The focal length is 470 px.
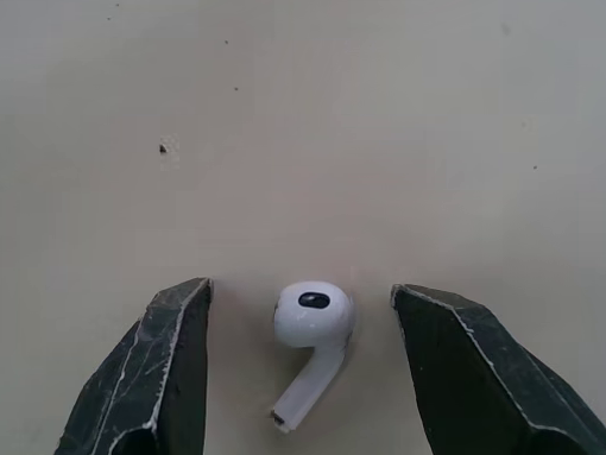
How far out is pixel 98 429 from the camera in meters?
0.057

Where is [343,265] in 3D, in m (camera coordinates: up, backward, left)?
(-0.008, -0.103, -0.009)

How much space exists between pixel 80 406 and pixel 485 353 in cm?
5.9

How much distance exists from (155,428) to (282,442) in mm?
48

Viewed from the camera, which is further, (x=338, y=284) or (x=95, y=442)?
(x=338, y=284)

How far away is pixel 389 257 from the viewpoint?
0.340ft

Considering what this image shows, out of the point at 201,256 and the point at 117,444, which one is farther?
the point at 201,256

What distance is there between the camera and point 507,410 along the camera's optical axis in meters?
0.065

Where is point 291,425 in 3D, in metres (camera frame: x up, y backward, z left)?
(-0.043, -0.098, 0.002)

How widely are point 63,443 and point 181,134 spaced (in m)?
0.074

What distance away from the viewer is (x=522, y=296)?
100mm

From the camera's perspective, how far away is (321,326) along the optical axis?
9.5 cm

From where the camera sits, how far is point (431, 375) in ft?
0.278

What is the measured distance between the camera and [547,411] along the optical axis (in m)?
0.063

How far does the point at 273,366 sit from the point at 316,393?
0.011 meters

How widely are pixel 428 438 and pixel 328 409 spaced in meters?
0.022

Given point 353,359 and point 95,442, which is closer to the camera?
point 95,442

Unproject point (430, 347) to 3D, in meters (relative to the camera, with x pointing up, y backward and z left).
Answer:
(-0.022, -0.086, -0.023)

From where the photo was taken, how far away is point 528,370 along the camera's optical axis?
0.224 feet

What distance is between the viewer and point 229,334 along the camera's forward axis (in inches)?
3.95
